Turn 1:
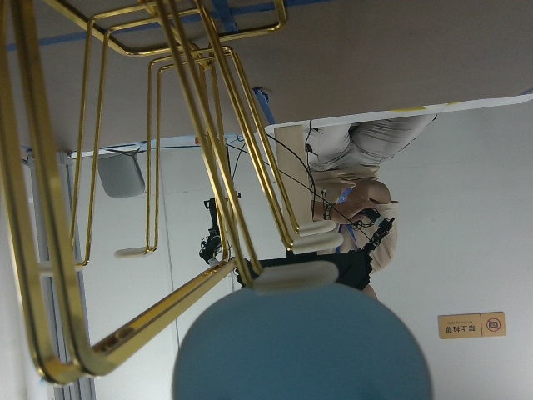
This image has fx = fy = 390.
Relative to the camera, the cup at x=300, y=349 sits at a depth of 16 cm.
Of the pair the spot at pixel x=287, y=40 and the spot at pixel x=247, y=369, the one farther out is the spot at pixel x=287, y=40.
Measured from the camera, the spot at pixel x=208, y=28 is 20 cm away.
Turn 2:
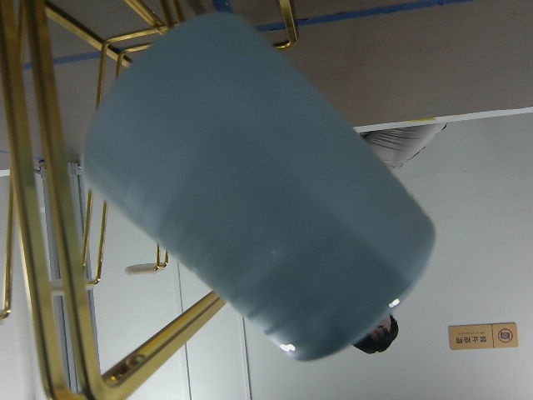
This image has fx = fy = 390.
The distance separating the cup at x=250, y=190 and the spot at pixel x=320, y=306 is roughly 4 cm.
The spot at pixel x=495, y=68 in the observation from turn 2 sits 40 cm from the camera.
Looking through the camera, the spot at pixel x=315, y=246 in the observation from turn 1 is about 19 cm away.
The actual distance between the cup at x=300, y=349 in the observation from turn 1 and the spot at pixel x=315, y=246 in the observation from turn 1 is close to 5 cm.
